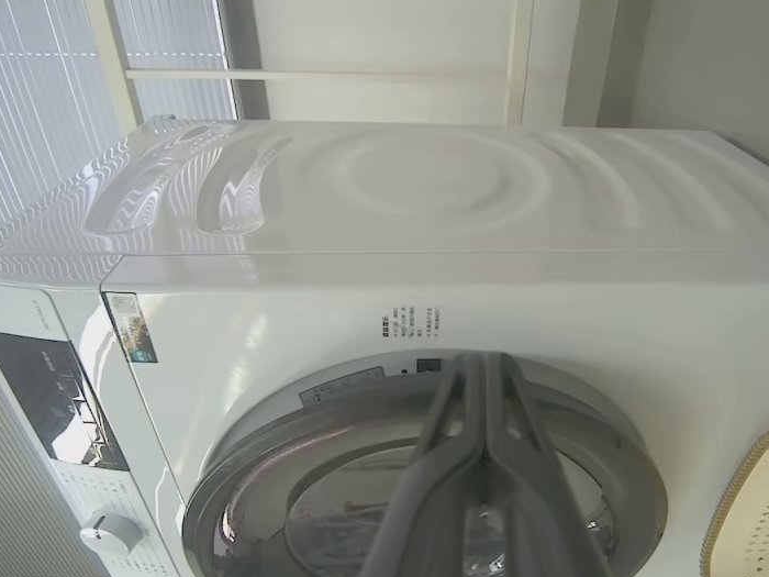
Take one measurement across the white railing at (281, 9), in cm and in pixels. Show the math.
Actual size: about 90.7 cm
Edge pixels: (86, 9), (533, 9)
Apparent size = 533 - 86 = 447 px
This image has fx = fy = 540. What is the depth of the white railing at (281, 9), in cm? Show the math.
Distance = focal length * actual size / apparent size = 540 * 90.7 / 447 = 109.6 cm
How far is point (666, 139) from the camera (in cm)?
79.3
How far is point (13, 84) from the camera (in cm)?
121.1
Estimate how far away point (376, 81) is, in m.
1.270
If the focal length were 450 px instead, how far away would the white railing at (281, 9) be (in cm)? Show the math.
Distance = focal length * actual size / apparent size = 450 * 90.7 / 447 = 91.3 cm
